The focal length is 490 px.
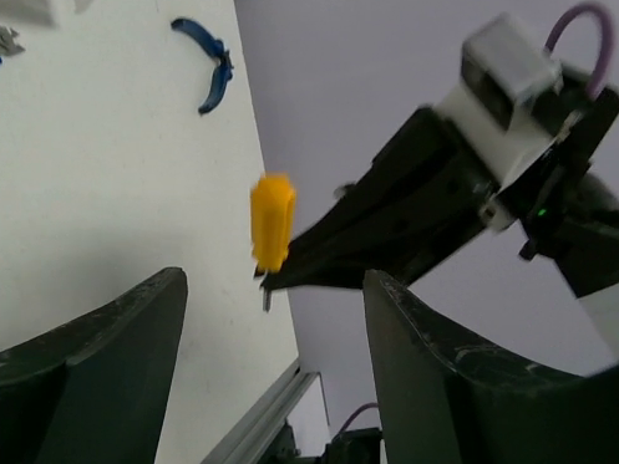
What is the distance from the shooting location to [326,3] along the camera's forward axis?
0.829 meters

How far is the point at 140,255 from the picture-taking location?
414 millimetres

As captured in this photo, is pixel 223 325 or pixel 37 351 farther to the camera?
pixel 223 325

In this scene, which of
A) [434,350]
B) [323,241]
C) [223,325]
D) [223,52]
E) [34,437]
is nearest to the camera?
[34,437]

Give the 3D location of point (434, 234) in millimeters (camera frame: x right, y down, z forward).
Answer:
(69, 1, 275)

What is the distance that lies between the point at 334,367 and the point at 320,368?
0.080 feet

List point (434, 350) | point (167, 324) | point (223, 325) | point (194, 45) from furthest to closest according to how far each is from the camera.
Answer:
point (194, 45) > point (223, 325) > point (167, 324) > point (434, 350)

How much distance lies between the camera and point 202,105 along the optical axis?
1.947 feet

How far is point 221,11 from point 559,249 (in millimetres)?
603

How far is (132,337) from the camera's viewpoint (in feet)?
0.324

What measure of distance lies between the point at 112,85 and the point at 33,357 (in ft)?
1.284

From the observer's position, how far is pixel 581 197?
32.5 centimetres

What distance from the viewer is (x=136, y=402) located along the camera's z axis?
10.2 centimetres

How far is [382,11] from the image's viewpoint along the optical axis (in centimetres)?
80.9

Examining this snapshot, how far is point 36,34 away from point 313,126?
55.0 centimetres

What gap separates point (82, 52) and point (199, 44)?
0.256 metres

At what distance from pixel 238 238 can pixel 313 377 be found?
33.1 centimetres

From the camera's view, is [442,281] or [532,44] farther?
[442,281]

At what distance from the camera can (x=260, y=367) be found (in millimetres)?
633

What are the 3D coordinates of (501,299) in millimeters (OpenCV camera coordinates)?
(301, 106, 780)

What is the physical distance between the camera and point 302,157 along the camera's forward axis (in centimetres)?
85.2

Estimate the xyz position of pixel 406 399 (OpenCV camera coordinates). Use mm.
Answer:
(18, 32, 94)
